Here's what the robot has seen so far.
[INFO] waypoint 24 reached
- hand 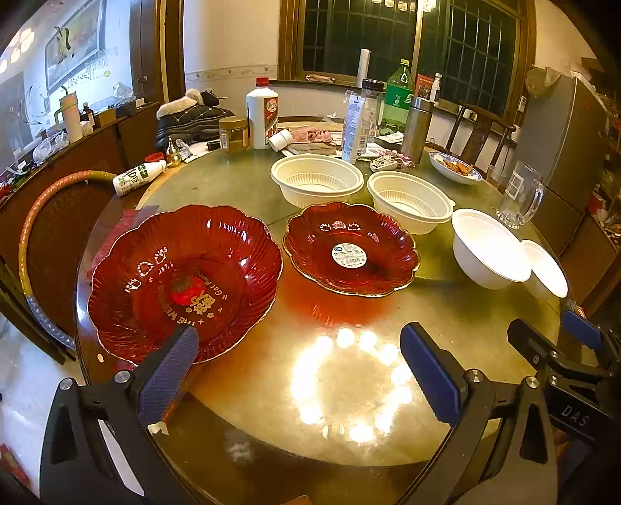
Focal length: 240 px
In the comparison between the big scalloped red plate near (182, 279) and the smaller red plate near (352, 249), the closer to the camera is the big scalloped red plate.
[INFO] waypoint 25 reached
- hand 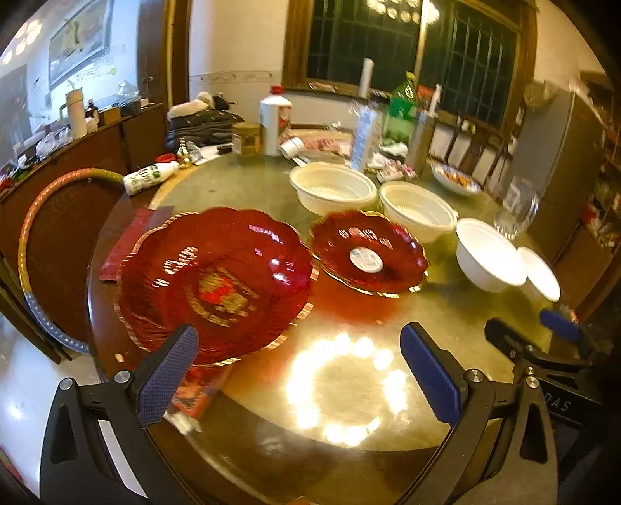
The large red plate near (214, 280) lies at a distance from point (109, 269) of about 19.7 cm.
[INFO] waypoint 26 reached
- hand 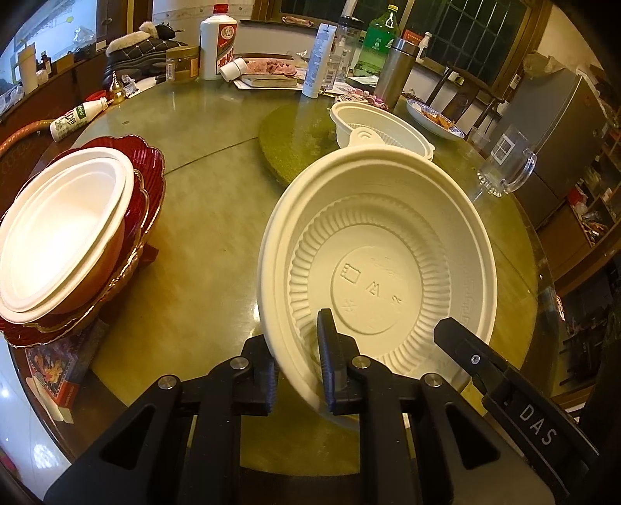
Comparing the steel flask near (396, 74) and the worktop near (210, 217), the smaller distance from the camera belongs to the worktop.
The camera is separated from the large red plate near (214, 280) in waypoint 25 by 26.3 cm.
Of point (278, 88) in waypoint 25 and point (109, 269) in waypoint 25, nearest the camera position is point (109, 269) in waypoint 25.
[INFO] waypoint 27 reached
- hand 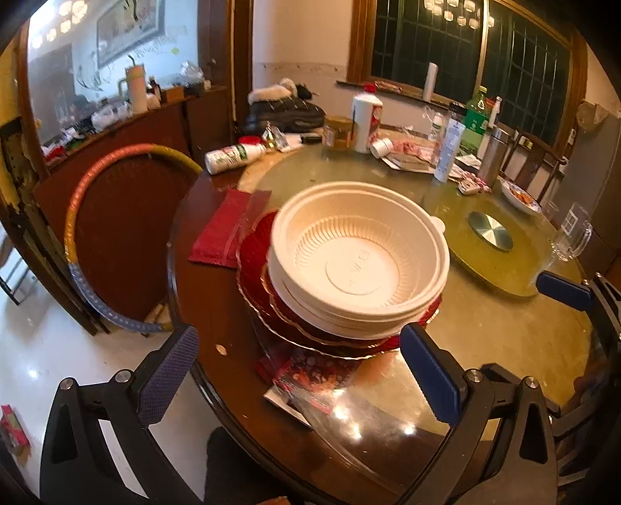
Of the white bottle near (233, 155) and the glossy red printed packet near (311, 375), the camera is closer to the glossy red printed packet.
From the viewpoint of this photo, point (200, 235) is 33.9 cm away.
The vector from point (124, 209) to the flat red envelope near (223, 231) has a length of 85.4 cm.
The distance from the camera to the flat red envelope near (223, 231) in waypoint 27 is 34.5 cm.
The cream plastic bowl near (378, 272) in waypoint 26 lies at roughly 14.3 cm from the camera.
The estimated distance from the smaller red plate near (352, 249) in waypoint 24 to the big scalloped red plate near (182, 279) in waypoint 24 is 20.9 cm.
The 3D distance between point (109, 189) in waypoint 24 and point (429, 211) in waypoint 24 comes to 133.7 cm.
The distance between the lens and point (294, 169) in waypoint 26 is 26.3 cm.
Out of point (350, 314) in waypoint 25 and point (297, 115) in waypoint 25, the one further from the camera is point (297, 115) in waypoint 25.
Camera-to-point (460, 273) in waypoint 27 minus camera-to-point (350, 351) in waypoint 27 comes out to 16.7 cm.
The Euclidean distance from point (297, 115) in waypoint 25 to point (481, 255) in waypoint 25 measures 165.7 cm.
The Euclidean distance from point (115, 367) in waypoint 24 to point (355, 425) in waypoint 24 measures 26.9 cm.
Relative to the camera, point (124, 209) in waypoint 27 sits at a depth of 85.1 cm.
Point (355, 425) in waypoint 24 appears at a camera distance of 18.1 cm.
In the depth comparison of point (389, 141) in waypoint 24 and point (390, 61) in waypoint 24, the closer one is point (389, 141) in waypoint 24.
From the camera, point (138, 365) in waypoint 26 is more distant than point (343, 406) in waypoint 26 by 7.8 cm.
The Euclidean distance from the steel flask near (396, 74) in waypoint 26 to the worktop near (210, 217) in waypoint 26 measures 53.1 cm.
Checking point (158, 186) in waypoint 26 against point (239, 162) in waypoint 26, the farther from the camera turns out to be point (239, 162) in waypoint 26.
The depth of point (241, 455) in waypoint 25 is 15.8 cm.
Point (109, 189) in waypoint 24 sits 90.5 cm from the camera.
